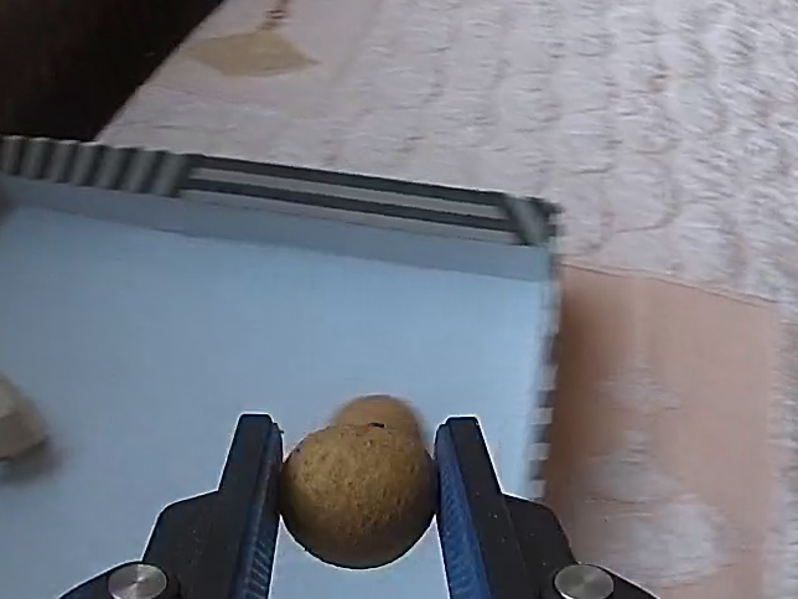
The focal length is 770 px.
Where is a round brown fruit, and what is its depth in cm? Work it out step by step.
Pixel: (358, 496)
Opposite edges: (358, 424), (358, 568)
Size in pixels = 568 − 424 = 144 px
Actual size ≈ 2.2 cm
Depth = focal length × actual size ÷ size in pixels = 770 × 2.2 ÷ 144 = 11.8 cm
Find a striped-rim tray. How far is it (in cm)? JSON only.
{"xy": [326, 187], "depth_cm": 25.0}
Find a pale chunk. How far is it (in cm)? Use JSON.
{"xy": [4, 423], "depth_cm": 19.8}
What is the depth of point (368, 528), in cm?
10.7
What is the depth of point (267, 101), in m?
0.340
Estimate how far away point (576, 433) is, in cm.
21.7
